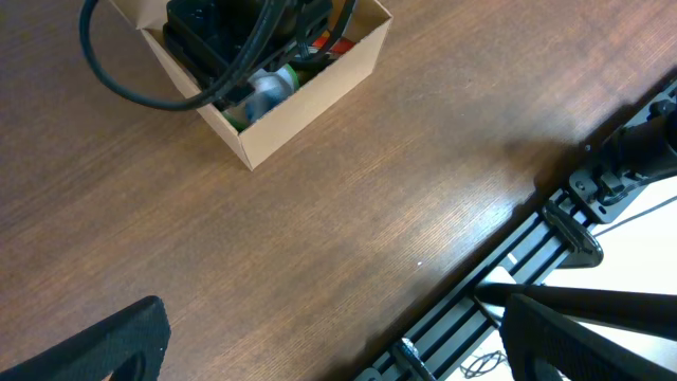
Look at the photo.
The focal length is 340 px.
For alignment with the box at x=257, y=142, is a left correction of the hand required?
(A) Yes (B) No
A
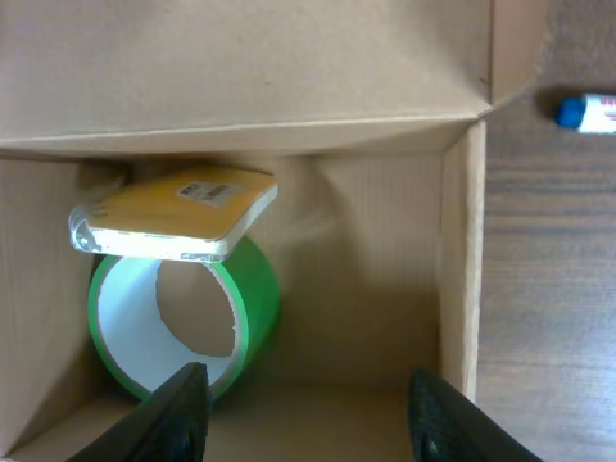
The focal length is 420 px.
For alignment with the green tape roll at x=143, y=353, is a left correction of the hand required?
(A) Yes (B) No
A
